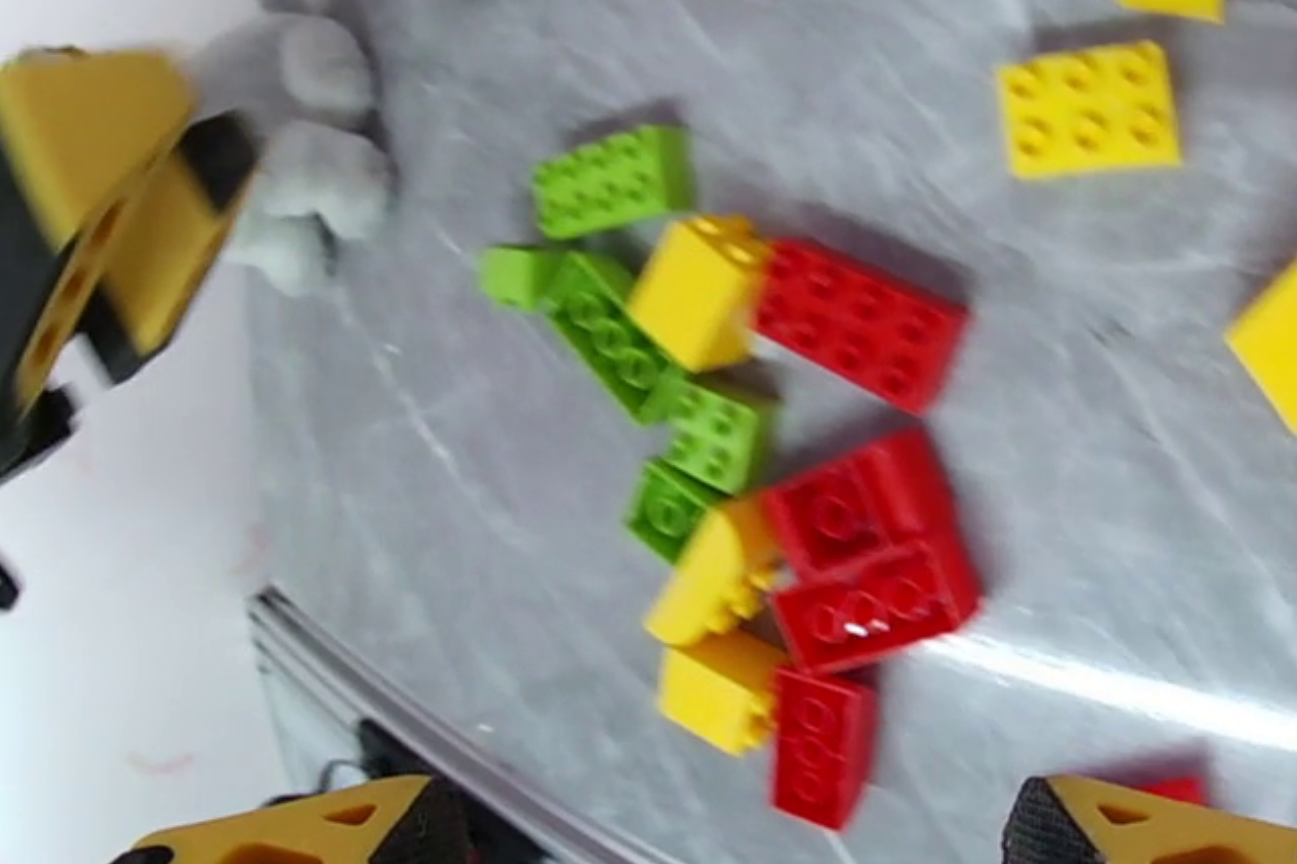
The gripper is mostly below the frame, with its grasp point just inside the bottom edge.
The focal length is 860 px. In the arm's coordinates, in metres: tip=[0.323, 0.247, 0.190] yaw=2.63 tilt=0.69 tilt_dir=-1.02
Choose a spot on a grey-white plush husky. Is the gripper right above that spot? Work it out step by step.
Grey-white plush husky: at (312, 156)
Going straight down, the gripper lands at: (1103, 484)
Gap right in the picture ≈ -0.361 m
Gap up in the picture ≈ 0.126 m
Picture right, in the arm's axes = (cos(yaw), sin(yaw)) = (cos(2.63), sin(2.63)) = (-0.872, 0.490)
Picture up, in the arm's axes = (-sin(yaw), cos(yaw)) = (-0.490, -0.872)
Move = gap right · picture right + gap up · picture up = -0.361 · (-0.872, 0.490) + 0.126 · (-0.490, -0.872) = (0.253, -0.287) m
New position = tip + move = (0.323, 0.247) + (0.253, -0.287) = (0.576, -0.040) m
Length of the move = √(0.253² + (-0.287)²) = 0.383 m
Lined up (within 0.02 m)? 0.383 ≥ 0.02, so no
